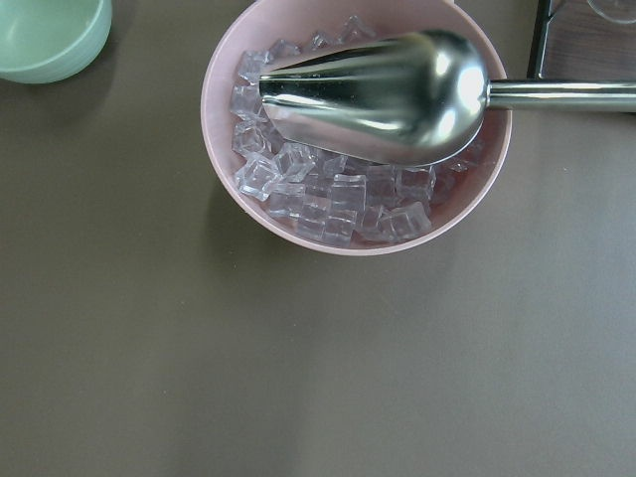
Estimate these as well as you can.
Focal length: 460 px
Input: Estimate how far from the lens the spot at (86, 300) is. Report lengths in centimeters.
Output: 36.6
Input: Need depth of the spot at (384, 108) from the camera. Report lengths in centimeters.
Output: 28.6
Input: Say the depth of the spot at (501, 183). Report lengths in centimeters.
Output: 38.7
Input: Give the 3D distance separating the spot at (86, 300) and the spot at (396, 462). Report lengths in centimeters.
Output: 27.0
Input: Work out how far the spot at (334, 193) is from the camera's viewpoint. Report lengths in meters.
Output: 0.329
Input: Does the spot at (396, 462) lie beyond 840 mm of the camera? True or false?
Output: False.
